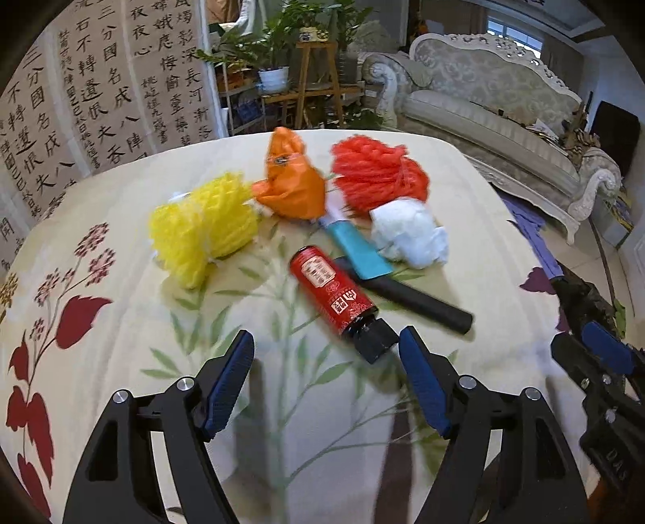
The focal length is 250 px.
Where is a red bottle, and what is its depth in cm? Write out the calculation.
Location: (337, 297)
Edge pixels: (325, 316), (357, 287)
Size in the image = √((357 − 325)² + (316 − 287)²) = 43 px
True size ≈ 2.2 cm
Distance from the camera = focal length × true size / size in the image = 250 × 2.2 / 43 = 12.8 cm
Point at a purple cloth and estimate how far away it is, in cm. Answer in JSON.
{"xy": [529, 222], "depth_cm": 112.2}
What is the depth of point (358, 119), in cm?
128.6
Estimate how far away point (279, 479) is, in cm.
8.3
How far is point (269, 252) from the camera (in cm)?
16.5
